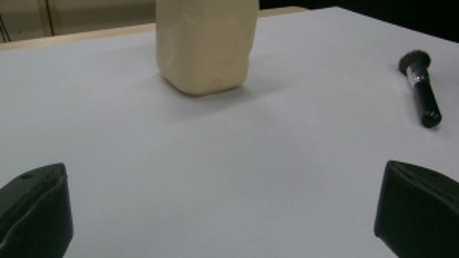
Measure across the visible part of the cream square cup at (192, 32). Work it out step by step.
Actual size ≈ 9.5 cm
Endpoints: (156, 32), (254, 32)
Size in pixels = 254 − 156 = 98 px
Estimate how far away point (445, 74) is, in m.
0.429
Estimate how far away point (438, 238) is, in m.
0.073
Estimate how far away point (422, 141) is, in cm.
30.0
